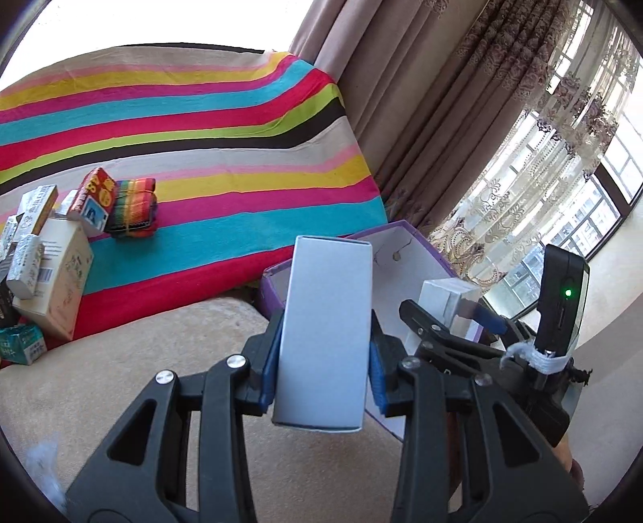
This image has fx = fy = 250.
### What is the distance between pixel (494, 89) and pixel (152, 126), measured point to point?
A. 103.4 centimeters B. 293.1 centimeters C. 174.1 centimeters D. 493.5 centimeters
A

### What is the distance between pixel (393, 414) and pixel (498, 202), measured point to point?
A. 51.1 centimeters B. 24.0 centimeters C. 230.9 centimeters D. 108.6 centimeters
D

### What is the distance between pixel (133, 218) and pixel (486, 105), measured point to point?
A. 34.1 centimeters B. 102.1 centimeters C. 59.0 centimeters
B

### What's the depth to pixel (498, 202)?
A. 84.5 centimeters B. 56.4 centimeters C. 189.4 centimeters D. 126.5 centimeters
A

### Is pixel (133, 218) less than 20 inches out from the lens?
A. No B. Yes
B

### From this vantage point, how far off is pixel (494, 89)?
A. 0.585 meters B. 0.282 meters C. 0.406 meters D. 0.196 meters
A

